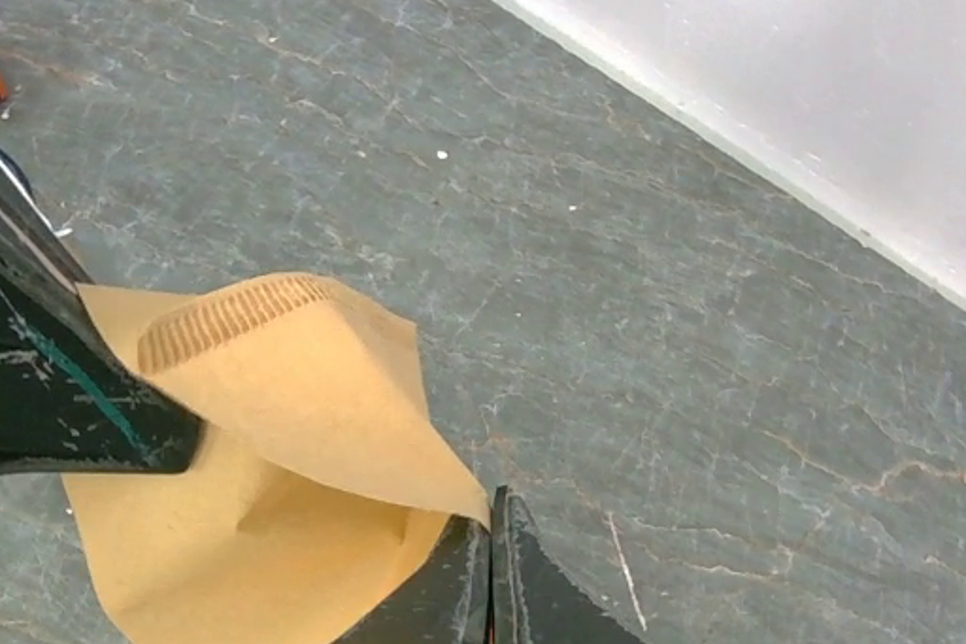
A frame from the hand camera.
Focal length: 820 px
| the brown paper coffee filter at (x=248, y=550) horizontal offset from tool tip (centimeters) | left: 4.9 |
